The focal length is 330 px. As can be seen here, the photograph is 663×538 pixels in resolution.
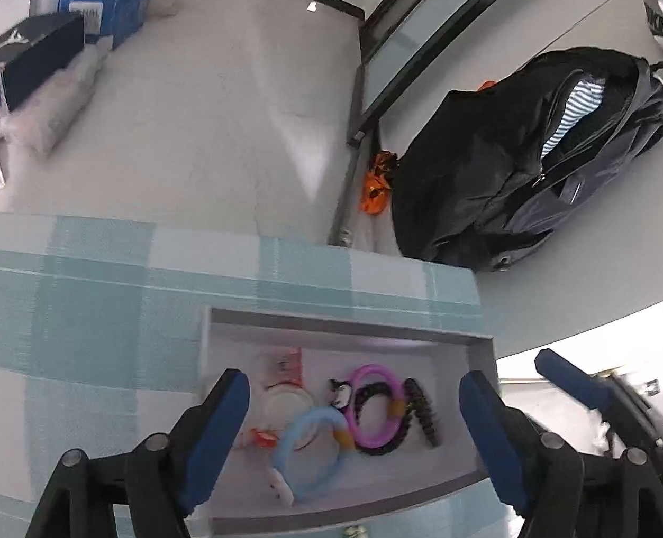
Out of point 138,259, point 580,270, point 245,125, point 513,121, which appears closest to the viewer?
point 138,259

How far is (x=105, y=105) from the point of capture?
0.65 meters

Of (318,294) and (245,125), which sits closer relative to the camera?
(318,294)

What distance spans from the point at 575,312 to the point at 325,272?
35.1cm

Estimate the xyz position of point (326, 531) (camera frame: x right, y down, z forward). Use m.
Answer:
(-0.006, 0.164, 0.156)

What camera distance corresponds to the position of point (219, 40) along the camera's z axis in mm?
972

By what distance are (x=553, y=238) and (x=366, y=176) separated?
56.7 centimetres

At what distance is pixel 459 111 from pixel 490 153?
0.482ft

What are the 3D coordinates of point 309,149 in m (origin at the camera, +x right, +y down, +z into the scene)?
(-0.067, -0.353, 0.919)

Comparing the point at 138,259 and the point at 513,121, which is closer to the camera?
the point at 138,259

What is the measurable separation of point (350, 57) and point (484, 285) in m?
1.34

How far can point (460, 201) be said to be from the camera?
391 millimetres

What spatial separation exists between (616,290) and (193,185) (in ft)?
2.69

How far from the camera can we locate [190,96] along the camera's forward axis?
79.9 centimetres

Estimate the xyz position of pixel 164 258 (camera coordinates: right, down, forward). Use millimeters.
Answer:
(-103, -8, 182)

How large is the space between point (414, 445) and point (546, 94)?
318 millimetres

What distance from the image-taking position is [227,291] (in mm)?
194

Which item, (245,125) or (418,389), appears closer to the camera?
(418,389)

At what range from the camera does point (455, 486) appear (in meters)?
0.15

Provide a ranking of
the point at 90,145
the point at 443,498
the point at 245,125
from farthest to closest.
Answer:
the point at 245,125
the point at 90,145
the point at 443,498

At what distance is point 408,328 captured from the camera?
0.17m

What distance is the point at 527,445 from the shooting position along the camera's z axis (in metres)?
0.06

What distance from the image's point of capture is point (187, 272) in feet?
0.61
